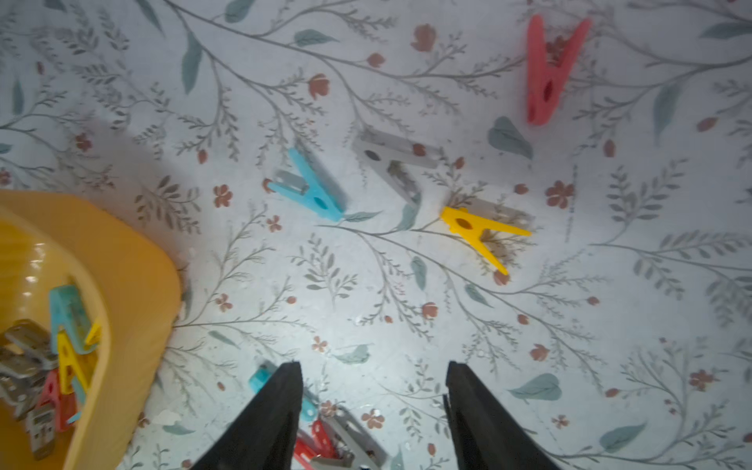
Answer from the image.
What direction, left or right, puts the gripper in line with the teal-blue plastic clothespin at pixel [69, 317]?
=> Hmm, left.
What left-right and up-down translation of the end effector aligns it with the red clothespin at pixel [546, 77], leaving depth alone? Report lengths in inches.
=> Jog 3.9 in right and 3.7 in up.
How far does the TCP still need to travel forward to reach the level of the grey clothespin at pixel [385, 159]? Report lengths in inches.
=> 4.3 in in the pointing direction.
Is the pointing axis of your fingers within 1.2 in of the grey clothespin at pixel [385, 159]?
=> No
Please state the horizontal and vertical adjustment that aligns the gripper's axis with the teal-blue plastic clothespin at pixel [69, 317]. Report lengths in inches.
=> The gripper should go 10.0 in left and 2.8 in down.
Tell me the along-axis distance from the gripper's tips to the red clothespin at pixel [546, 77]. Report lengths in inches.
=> That'd be 4.3 in.
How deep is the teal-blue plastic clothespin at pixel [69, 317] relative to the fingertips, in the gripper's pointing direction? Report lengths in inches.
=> Approximately 4.0 in.
